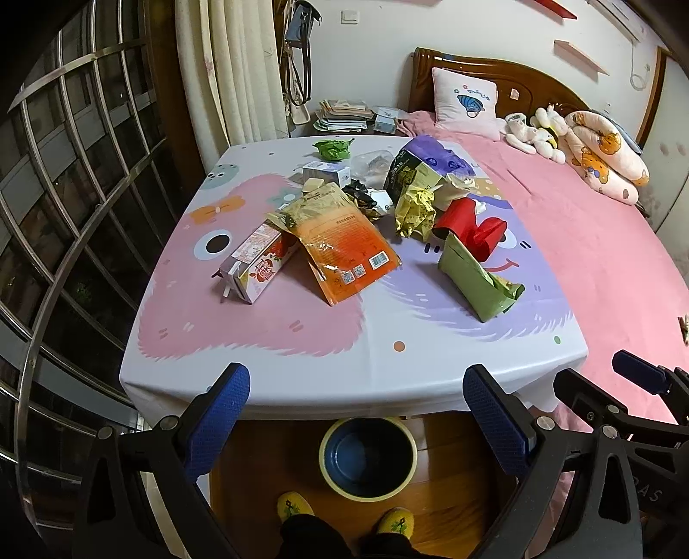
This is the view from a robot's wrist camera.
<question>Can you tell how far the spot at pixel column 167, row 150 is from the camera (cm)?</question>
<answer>66.3cm</answer>
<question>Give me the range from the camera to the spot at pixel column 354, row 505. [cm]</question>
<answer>65.5cm</answer>
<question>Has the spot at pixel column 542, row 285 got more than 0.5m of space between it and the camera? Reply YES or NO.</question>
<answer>NO</answer>
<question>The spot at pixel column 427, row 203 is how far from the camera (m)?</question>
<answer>0.358m</answer>
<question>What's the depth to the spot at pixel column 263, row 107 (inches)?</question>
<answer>30.8in</answer>
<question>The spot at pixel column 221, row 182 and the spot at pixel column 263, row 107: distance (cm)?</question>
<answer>53.6cm</answer>
